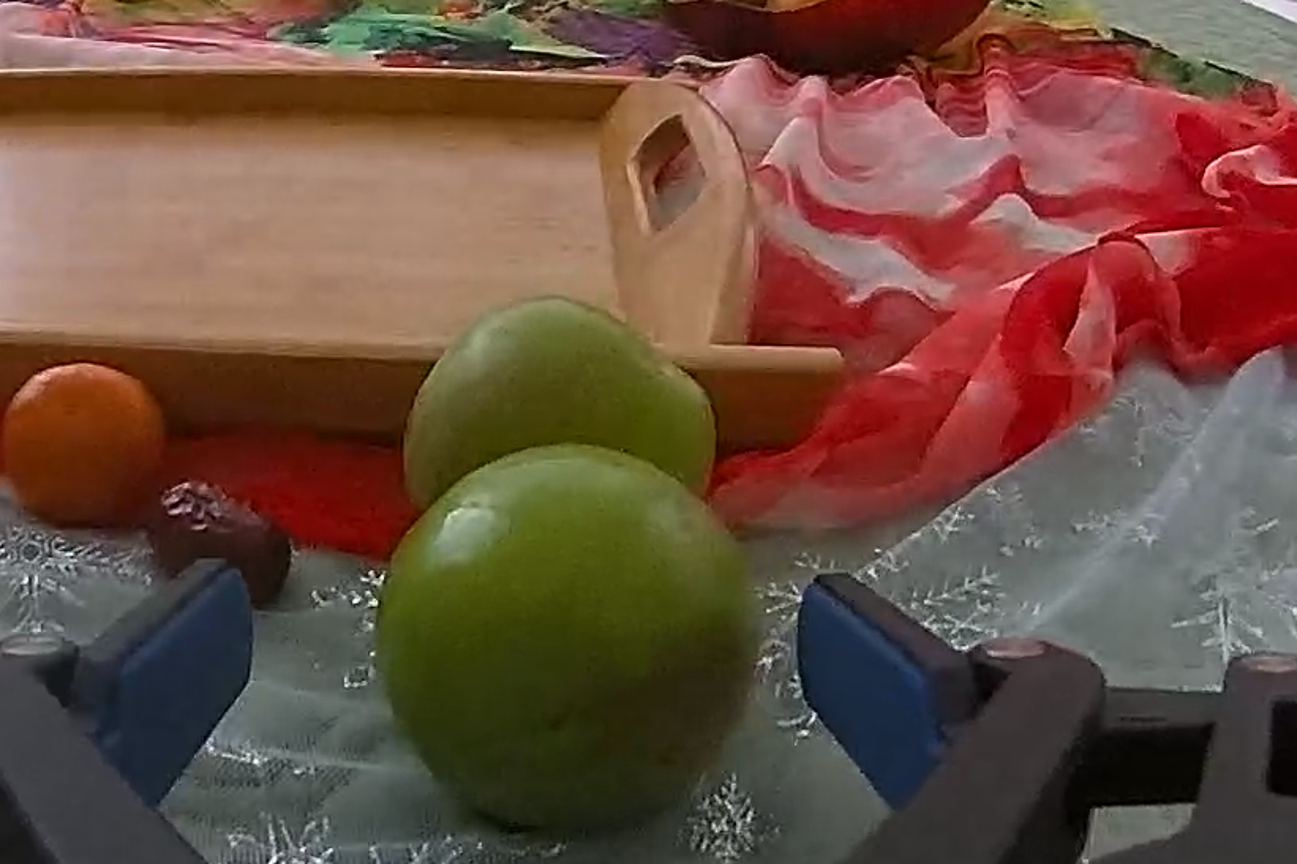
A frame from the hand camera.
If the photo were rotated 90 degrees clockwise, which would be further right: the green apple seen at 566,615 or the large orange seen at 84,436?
the large orange
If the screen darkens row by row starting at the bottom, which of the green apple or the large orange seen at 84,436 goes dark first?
the green apple
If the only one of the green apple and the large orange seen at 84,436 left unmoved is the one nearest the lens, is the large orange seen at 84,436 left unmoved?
no
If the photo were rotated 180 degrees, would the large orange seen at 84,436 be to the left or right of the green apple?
right
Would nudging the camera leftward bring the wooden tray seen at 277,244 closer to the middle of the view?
yes
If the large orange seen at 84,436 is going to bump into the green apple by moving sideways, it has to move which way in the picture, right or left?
right
